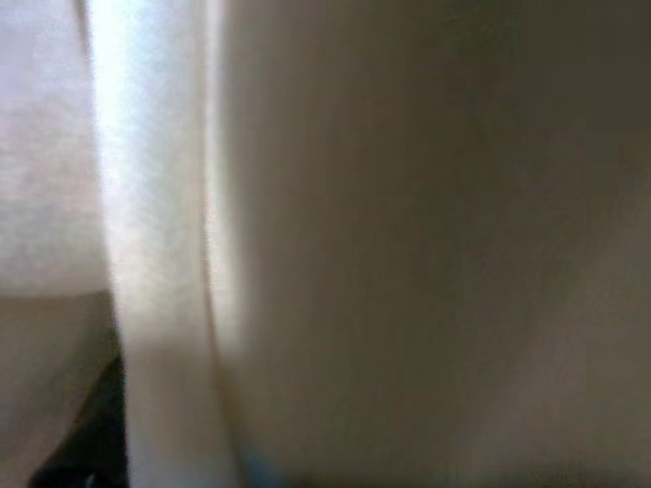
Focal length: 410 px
What is the distance between the camera and the point at [72, 355]? (in inches) Leave out the unit.
Answer: 2.8
What is the distance between the camera and the point at [59, 343]? (in inches) Leave out the unit.
Answer: 2.8
What is the distance between the camera and the point at [105, 416]? (in inches) Leave out the unit.
Answer: 2.5
How far do you reckon the point at [105, 416] is from the point at [72, 355]? (in inches) Leave out the unit.
Answer: 0.5
